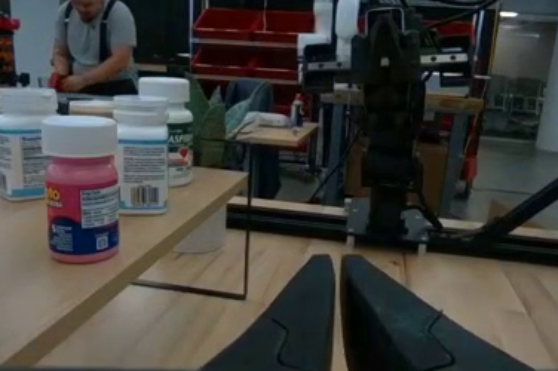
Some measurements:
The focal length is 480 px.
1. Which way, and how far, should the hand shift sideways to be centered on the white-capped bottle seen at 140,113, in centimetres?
Left 12.4 centimetres.
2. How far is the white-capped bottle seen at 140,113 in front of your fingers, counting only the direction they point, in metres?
0.241 metres.
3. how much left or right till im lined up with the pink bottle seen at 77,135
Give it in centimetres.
Left 12.7 centimetres.
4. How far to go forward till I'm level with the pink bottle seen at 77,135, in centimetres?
14.9 centimetres.
